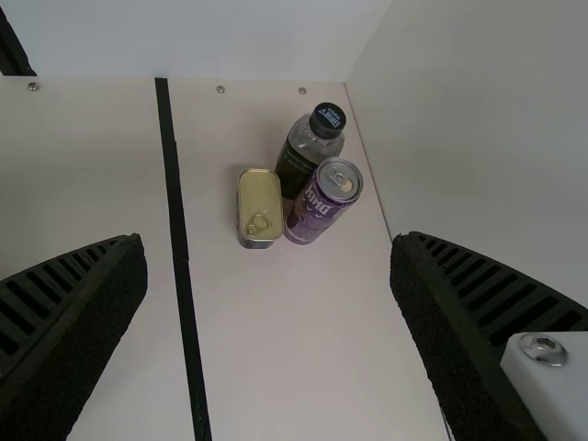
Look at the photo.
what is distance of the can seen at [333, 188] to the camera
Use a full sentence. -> The can seen at [333, 188] has a depth from the camera of 15.3 inches.
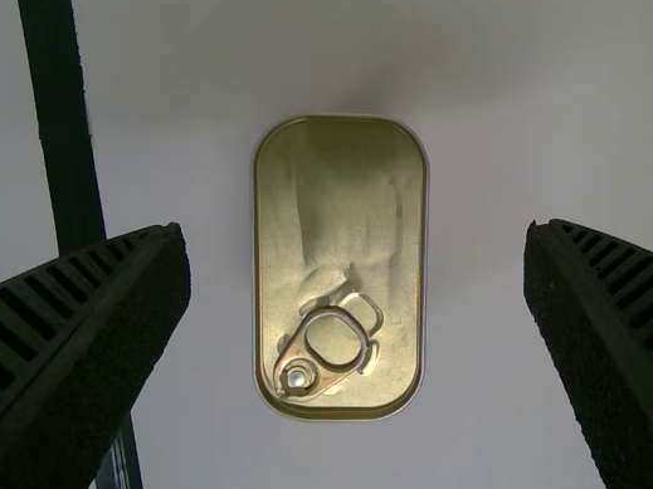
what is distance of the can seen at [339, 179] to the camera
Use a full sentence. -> The can seen at [339, 179] has a depth from the camera of 6.2 inches.
